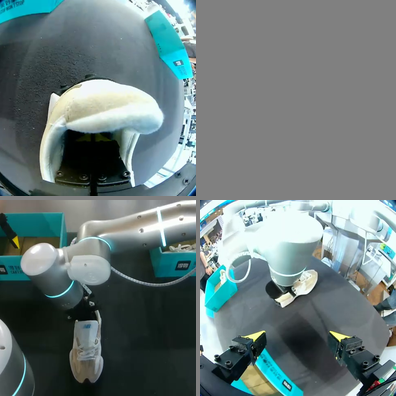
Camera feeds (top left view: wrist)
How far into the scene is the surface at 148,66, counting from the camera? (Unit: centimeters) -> Approximately 21.8 cm
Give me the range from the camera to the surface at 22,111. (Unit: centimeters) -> Approximately 9.4 cm
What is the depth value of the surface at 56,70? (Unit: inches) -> Approximately 4.7 in
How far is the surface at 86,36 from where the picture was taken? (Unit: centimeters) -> Approximately 14.2 cm
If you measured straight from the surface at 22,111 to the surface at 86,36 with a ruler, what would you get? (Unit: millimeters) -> Approximately 181 mm
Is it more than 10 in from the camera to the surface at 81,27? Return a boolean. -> False
